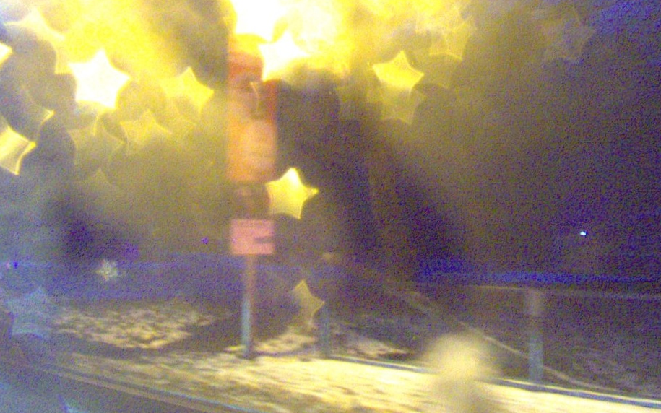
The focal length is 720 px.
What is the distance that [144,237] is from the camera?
154 feet

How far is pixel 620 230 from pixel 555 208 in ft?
41.2

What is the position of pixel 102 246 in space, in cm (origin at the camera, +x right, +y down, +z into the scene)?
(-1399, 241, 4434)

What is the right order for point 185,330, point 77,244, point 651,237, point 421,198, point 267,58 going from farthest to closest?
point 77,244, point 651,237, point 421,198, point 185,330, point 267,58

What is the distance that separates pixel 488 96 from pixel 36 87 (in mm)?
61363

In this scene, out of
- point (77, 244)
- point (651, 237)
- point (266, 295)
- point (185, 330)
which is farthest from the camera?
point (77, 244)

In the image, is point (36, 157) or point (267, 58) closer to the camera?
point (267, 58)

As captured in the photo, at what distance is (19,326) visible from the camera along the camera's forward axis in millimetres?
11891

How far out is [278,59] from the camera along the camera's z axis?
30.8ft

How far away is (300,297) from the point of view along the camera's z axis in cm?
1899

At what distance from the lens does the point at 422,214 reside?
1275 cm

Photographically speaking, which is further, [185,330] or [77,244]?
[77,244]

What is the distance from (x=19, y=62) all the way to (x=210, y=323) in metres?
68.4

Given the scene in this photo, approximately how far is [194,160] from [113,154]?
22.6m

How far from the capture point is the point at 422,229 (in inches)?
497

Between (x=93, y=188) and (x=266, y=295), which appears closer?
(x=266, y=295)

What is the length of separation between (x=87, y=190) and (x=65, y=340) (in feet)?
128

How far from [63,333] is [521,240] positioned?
43788mm

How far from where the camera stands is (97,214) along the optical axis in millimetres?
47774

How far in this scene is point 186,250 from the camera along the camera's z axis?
74020 millimetres

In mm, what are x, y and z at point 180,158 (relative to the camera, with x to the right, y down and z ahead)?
(-14736, -4638, 71538)

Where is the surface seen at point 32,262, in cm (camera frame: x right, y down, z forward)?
(-1869, 343, 4541)

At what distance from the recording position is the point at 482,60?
54.6 ft
